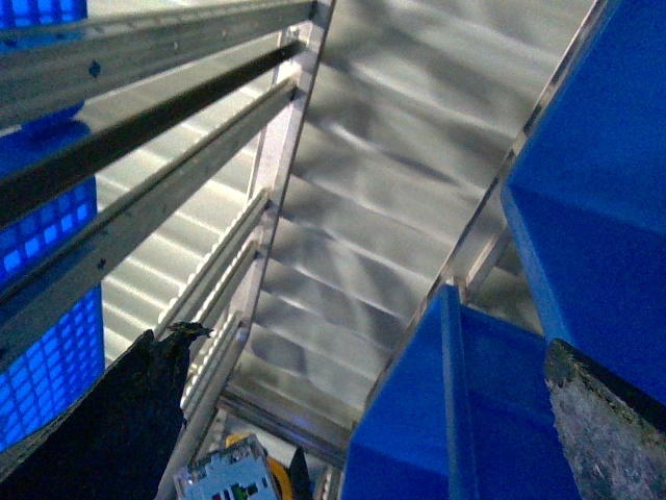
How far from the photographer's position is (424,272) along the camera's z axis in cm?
100.1

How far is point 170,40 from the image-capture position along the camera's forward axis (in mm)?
334

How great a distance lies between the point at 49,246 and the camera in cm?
32.2

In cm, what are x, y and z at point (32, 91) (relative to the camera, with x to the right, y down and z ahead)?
(-16.3, -8.9, 22.2)

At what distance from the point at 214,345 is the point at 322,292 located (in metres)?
0.299

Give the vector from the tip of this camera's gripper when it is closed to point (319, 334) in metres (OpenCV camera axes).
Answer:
(-0.043, 0.195, 1.026)

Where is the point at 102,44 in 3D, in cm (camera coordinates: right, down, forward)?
(-14.7, -13.5, 26.2)

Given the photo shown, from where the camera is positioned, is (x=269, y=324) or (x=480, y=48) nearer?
(x=480, y=48)

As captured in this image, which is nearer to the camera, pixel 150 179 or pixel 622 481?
pixel 622 481

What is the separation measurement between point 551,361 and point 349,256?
935 mm

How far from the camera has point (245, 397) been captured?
1009 mm

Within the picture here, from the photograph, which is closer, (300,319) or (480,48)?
(480,48)

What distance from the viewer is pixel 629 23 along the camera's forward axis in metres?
0.328

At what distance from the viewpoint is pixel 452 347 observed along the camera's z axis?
0.387 m

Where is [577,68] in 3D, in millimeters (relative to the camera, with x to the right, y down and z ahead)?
(211, -161, 355)

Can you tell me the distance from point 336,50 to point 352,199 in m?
0.319

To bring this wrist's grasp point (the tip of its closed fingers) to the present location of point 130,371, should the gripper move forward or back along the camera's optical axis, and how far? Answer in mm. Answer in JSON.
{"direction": "back", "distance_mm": 21}

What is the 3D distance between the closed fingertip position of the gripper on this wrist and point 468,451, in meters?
0.237

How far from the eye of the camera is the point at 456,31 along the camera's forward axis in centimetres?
79.1

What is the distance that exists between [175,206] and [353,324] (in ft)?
2.355

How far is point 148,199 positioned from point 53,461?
388 millimetres

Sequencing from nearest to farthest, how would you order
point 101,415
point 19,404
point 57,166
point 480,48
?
point 101,415, point 57,166, point 19,404, point 480,48

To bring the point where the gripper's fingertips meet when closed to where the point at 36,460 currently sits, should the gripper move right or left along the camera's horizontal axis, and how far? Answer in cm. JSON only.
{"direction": "left", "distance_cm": 5.2}

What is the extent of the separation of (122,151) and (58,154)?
0.076 meters

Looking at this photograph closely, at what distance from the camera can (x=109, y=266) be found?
0.367 m

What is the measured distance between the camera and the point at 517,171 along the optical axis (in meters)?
0.402

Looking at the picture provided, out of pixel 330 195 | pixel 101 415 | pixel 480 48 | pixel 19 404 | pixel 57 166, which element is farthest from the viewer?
pixel 330 195
